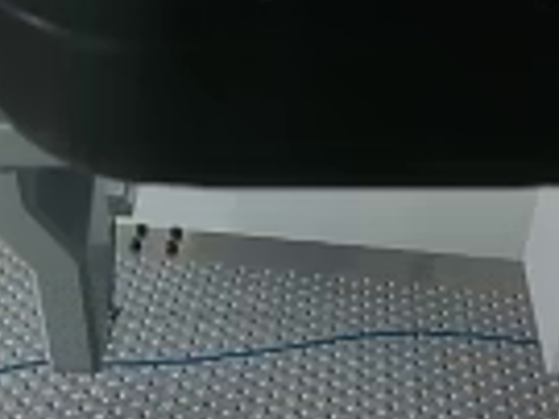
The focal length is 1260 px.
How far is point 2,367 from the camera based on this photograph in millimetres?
841

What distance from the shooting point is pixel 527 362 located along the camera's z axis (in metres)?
0.90

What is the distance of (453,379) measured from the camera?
2.856ft

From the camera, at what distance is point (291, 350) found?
2.916ft

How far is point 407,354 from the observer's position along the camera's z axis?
89.7 centimetres

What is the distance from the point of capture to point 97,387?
32.59 inches

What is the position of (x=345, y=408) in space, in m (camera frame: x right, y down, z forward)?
(0.044, 0.131, 0.826)

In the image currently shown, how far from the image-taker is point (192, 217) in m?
1.53

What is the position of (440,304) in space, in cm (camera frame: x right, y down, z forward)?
(12.5, 7.4, 97.3)

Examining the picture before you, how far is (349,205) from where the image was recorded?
4.927ft

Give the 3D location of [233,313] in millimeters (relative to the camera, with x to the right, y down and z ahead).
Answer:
(-34, 77, 934)

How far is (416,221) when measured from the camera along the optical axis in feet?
4.93
